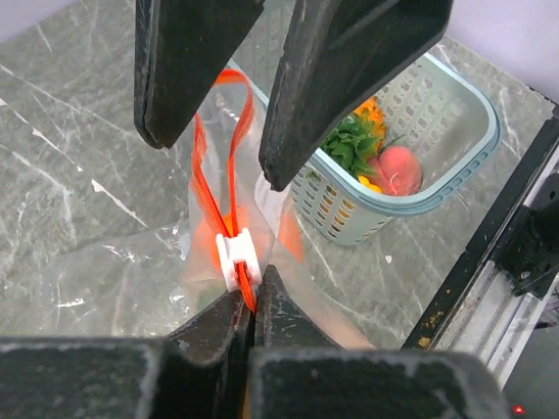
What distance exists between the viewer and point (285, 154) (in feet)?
0.319

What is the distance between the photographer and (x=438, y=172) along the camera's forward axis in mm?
484

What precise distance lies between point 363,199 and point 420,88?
20.2 cm

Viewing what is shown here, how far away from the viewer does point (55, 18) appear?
627mm

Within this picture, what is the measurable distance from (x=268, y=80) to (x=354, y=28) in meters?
0.458

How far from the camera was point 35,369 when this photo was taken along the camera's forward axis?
0.109ft

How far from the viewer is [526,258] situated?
520 millimetres

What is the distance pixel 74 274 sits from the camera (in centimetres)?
46.2

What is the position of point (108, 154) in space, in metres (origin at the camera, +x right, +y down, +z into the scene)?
(-0.229, -0.073, 0.536)

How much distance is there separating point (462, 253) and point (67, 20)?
687 mm

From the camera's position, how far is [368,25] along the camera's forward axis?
0.104 metres

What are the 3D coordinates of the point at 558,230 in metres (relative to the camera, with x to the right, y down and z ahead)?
(0.349, 0.026, 0.496)

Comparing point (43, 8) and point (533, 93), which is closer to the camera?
point (43, 8)

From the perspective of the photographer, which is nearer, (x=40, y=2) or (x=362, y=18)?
(x=362, y=18)

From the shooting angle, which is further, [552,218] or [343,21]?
[552,218]

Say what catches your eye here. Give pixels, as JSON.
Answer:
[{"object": "white slider", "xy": [235, 259]}]

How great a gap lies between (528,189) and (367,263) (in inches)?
11.45

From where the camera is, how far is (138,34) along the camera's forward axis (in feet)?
0.363
